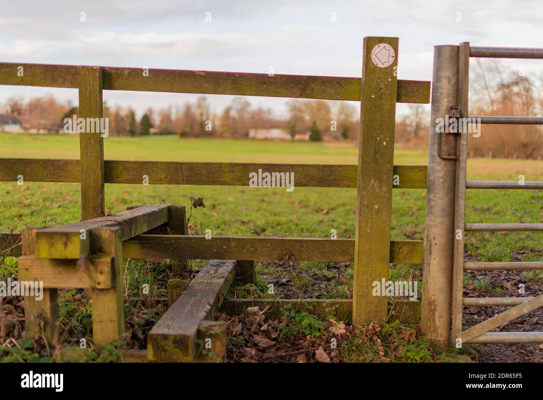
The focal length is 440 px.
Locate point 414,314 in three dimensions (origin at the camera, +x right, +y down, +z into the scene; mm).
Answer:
(1212, 961, 3701)

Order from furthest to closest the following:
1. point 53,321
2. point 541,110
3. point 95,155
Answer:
point 541,110
point 95,155
point 53,321

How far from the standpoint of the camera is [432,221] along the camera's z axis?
11.6 feet

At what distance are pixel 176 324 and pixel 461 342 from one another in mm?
2277

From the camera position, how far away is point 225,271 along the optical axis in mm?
3975

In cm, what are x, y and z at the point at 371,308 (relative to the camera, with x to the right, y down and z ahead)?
(82, 88, 358)

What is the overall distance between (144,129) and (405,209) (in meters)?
42.5

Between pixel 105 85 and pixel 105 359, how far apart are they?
210 centimetres

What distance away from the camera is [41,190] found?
10.8 meters

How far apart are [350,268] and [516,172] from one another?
12768mm

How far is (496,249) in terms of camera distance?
6.09 meters

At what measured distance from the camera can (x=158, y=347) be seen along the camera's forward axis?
2518 millimetres

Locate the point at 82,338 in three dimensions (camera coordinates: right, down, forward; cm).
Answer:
(-122, 90, 284)

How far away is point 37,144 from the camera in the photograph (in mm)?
25453

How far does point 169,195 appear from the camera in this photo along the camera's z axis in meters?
12.1

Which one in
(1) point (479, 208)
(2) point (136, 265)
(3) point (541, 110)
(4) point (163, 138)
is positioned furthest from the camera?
(4) point (163, 138)

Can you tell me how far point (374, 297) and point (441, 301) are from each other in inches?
21.4

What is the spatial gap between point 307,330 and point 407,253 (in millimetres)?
1024

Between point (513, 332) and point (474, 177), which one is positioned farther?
point (474, 177)

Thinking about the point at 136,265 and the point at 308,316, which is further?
the point at 136,265

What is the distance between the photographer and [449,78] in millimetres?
3436

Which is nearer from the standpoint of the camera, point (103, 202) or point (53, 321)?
point (53, 321)

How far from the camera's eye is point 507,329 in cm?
411
